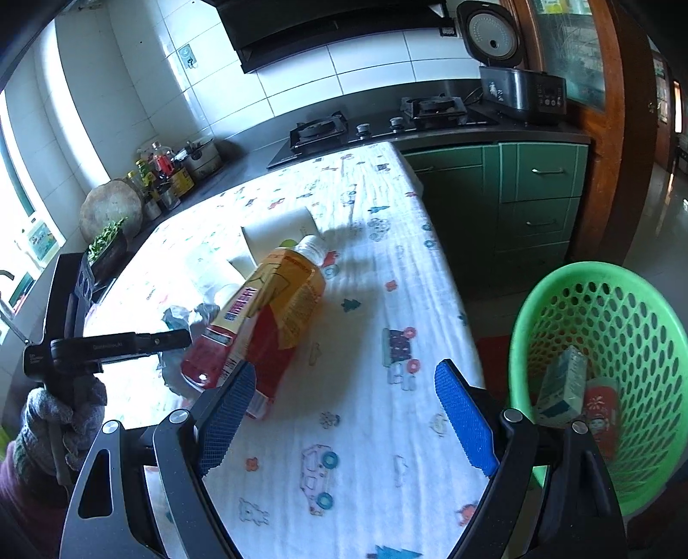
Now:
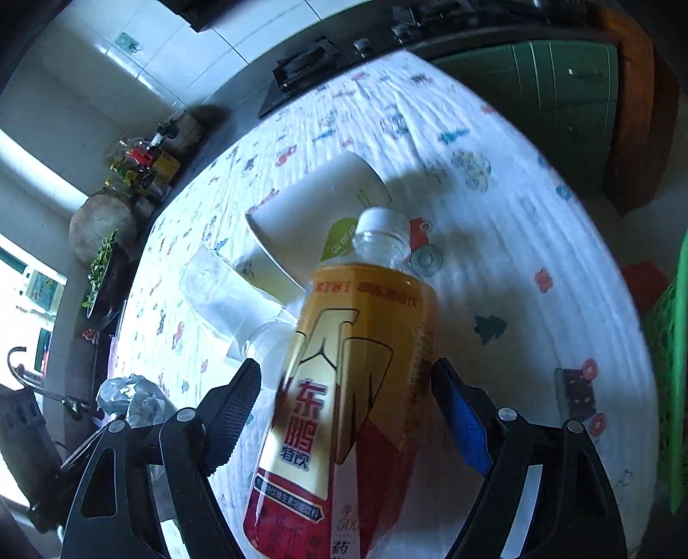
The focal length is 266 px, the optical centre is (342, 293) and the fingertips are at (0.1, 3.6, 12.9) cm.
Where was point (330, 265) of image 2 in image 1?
[275, 250]
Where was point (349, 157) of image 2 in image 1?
[303, 209]
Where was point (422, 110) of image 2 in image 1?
[370, 190]
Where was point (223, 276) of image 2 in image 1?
[214, 264]
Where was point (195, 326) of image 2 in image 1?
[178, 297]
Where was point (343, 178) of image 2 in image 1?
[295, 219]
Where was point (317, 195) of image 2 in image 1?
[279, 224]
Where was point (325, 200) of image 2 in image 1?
[283, 227]
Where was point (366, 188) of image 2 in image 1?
[306, 227]
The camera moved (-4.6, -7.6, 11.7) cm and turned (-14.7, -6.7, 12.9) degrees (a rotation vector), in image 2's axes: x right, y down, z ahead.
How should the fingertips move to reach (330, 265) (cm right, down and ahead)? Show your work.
Same point in image 1: (275, 250)
Lens distortion: small
Corrected for the turn = (275, 250) rotated by (14.7, 6.7, -12.9) degrees = (288, 192)
Disparity in y = 192 - 265 = -73 px
Pixels from centre = 192 - 293 = -101 px
Depth = (focal length * move down - pixels from centre * move ahead) / disparity = (266 * (-7.6) - (-101) * 11.7) / (-73) = (-2021.6 - (-1181.7)) / (-73) = -839.9 / (-73) = 11.5 cm
Right of the camera = (x - centre x) * depth / focal length = (330 - 342) * 11.5 / 266 = -0.5 cm
Down from the camera = (y - centre y) * depth / focal length = (265 - 293) * 11.5 / 266 = -1.2 cm
Offset = (right, down, depth) - fingertips = (-0.5, -1.2, 11.5) - (0.1, 3.6, 12.9) = (-0.6, -4.8, -1.4) cm
Between the fingers? no
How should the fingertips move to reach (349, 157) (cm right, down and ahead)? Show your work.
Same point in image 1: (303, 209)
Lens distortion: too large to triangulate
Estimated depth ~ 15.6 cm
Right of the camera ~ 0.5 cm
Down from the camera ~ -8.8 cm
Offset = (right, down, depth) - fingertips = (0.5, -8.8, 15.6) - (0.1, 3.6, 12.9) = (0.4, -12.4, 2.7) cm
Between the fingers? no
